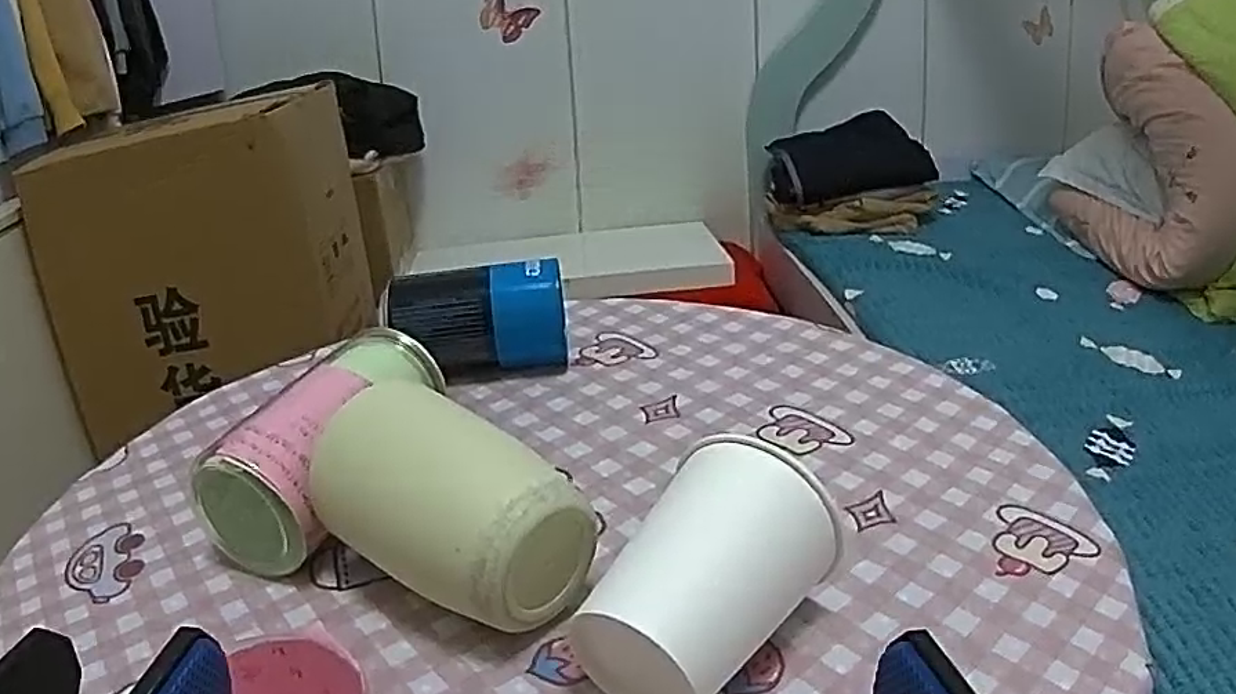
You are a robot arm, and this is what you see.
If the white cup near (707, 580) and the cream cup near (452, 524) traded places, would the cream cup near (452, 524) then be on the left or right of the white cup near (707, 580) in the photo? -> right
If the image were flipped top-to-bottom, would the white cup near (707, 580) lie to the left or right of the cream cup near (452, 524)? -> right
